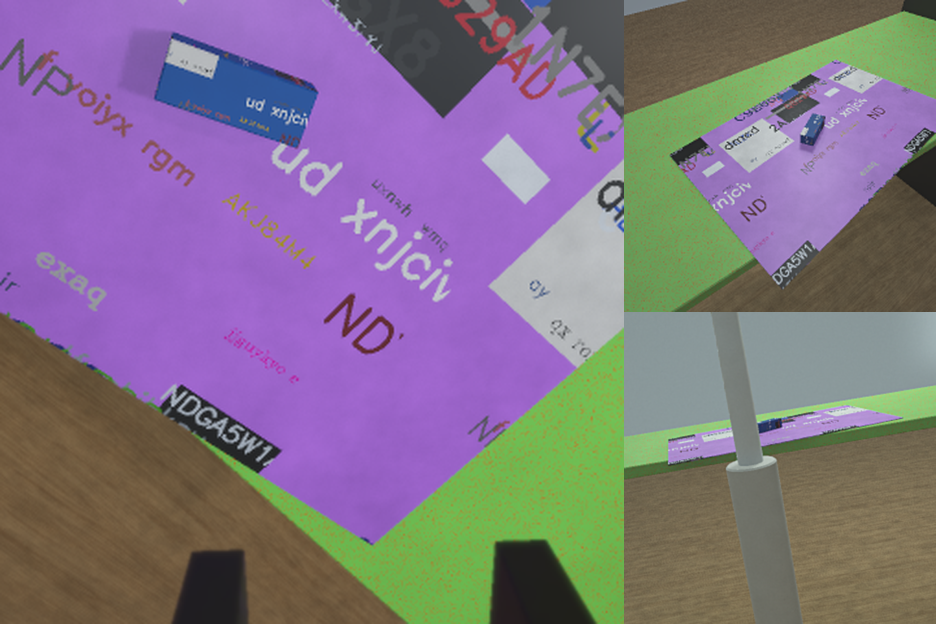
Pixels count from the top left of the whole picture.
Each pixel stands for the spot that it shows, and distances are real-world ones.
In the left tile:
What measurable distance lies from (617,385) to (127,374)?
0.333m

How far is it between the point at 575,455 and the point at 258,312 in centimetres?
26.6

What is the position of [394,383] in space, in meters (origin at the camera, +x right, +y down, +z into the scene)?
(0.055, 0.047, 0.495)

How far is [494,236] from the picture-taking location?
45.4 cm

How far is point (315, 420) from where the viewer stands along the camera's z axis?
500 millimetres

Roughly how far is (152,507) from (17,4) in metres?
1.349

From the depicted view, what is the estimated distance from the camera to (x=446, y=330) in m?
0.481

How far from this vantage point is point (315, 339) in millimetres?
471

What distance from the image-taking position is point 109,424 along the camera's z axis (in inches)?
57.65

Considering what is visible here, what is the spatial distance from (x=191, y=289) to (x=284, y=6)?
16.6 cm

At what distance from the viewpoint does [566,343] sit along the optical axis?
49.9 cm

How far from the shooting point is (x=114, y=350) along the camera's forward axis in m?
0.455

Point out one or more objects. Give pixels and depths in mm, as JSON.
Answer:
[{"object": "box", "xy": [234, 91], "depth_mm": 368}]

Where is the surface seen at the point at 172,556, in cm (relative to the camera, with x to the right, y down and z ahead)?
(-30.6, 53.6, 164.7)

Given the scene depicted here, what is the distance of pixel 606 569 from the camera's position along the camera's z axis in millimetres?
614
